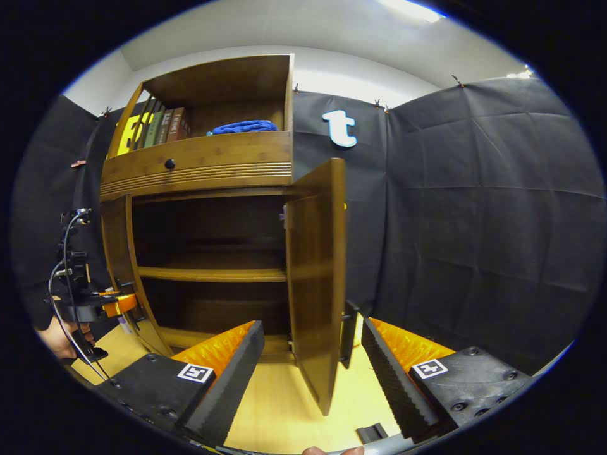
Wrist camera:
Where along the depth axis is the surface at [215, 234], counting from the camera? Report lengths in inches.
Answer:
Its depth is about 31 inches.
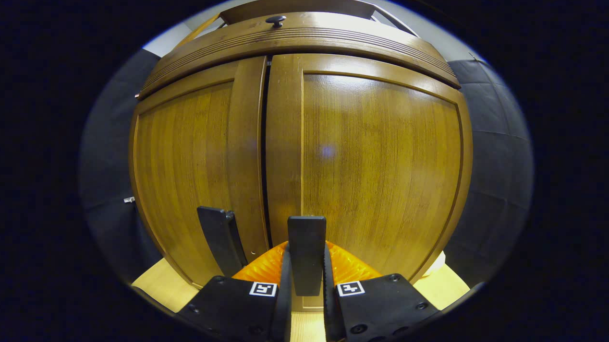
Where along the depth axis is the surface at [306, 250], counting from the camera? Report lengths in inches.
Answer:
Its depth is about 4 inches.
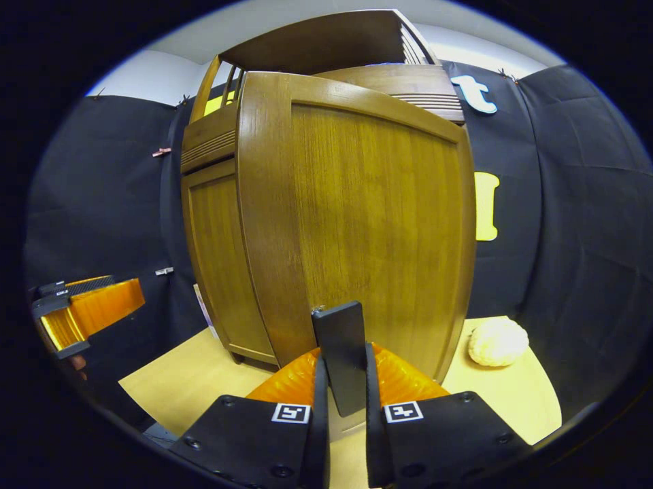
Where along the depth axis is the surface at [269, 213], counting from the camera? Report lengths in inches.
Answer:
Its depth is about 5 inches.
